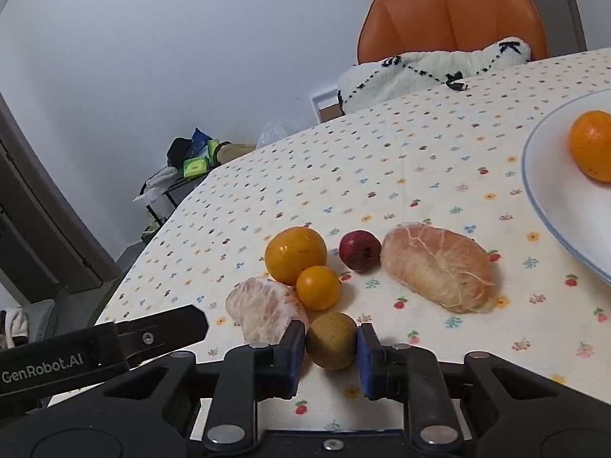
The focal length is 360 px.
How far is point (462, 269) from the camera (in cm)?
16.4
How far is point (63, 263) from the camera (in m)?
2.408
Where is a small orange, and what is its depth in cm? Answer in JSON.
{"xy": [602, 146], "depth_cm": 15.3}
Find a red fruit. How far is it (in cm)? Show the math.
Pixel: (359, 247)
Opposite edges: (338, 248), (379, 254)
Apparent span = √((379 - 338)² + (254 - 248)²) = 41 px
Actual span ≈ 2.4 cm
Distance = focal length · actual span / apparent span = 360 · 2.4 / 41 = 21.1 cm
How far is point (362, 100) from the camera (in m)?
0.797
